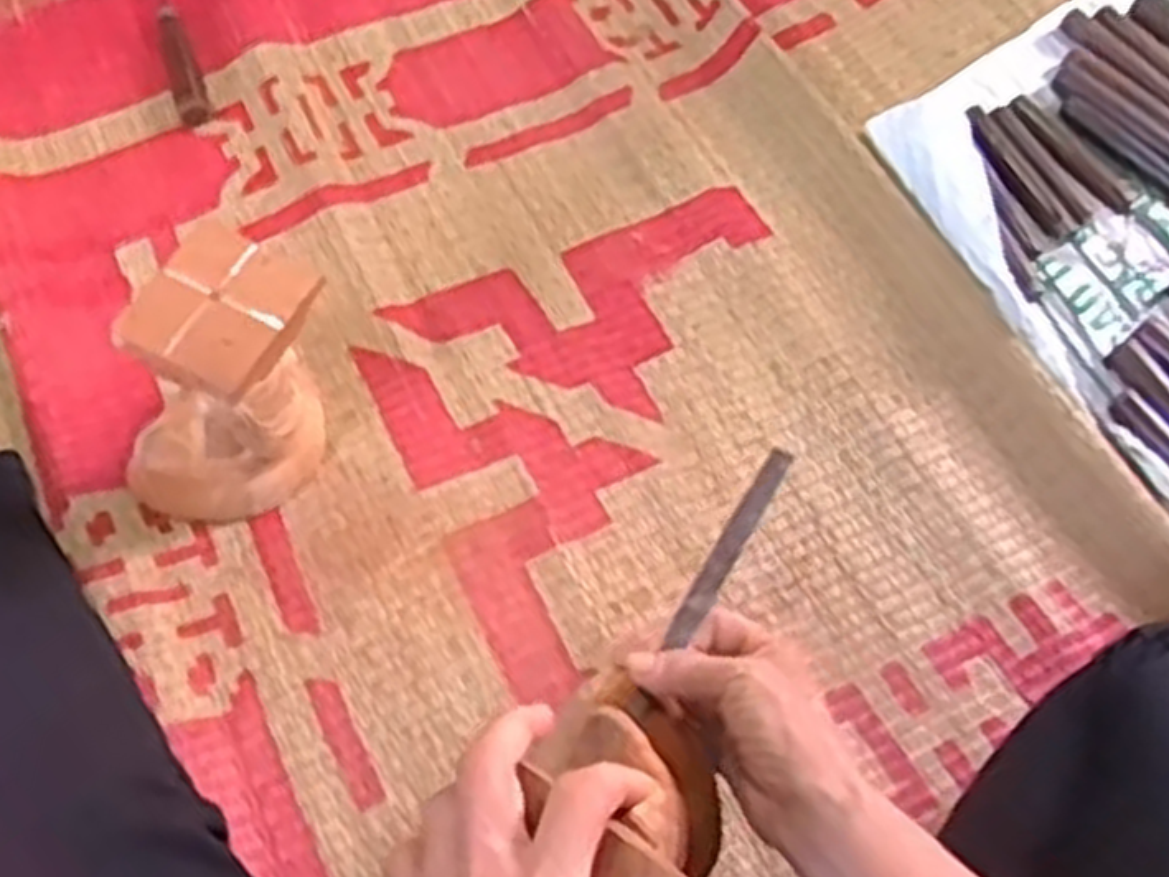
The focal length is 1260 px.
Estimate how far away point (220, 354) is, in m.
0.63
